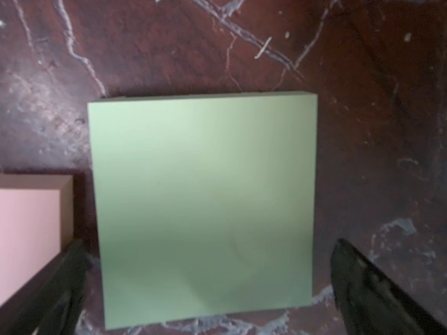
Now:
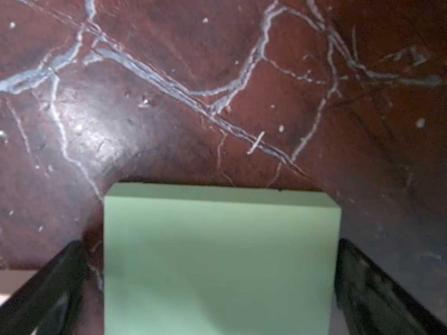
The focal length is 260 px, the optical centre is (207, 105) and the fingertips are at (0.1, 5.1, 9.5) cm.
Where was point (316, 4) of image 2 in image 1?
out of view
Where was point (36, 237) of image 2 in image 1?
[36, 138]
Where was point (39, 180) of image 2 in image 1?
[41, 77]
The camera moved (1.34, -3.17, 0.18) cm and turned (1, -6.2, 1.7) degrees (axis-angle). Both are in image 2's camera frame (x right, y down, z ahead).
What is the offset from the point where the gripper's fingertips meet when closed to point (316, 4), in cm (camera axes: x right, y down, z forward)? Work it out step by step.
In image 1: out of view, so can't triangulate
Estimated depth ≈ 8.8 cm
Right of the camera ≈ 3.7 cm
Down from the camera ≈ -3.2 cm
From the fingertips = (right, down, depth) - fingertips = (3.7, -3.2, 8.8) - (0.1, 5.1, 9.5) = (3.6, -8.3, -0.7) cm
Between the fingers? no
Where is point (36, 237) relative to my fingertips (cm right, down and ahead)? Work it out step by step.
In image 1: (36, 138)
Lens distortion: small
With the camera's turn undone = (36, 138) rotated by (-1, 6.2, -1.7) degrees = (74, 145)
Parallax in y = 145 - 237 = -92 px
Pixels from centre = 145 - 105 = 40 px
Depth = (focal length × move down - pixels from centre × move ahead) / parallax = (260 × (-3.17) - 40 × 0.18) / (-92) = (-824.2 - 7.2) / (-92) = -831.4 / (-92) = 9.0 cm
Right of the camera ≈ -5.9 cm
Down from the camera ≈ 4.3 cm
From the fingertips = (right, down, depth) - fingertips = (-5.9, 4.3, 9.0) - (0.1, 5.1, 9.5) = (-6.0, -0.8, -0.5) cm
Between the fingers? no
